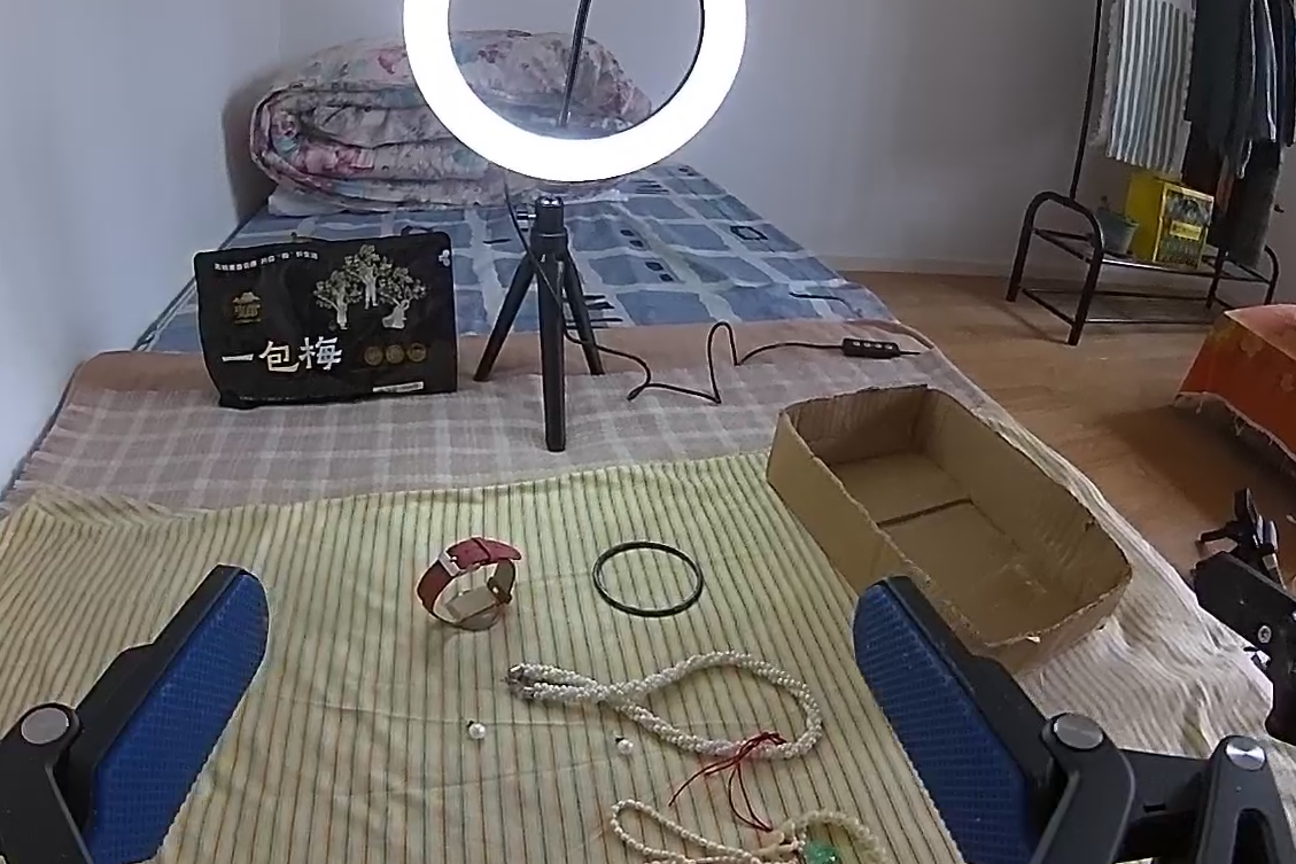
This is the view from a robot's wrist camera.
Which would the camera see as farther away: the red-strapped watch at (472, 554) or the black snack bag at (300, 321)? the black snack bag
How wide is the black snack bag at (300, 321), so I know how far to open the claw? 14.3 centimeters
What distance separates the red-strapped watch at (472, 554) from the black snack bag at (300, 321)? 31.2 centimeters
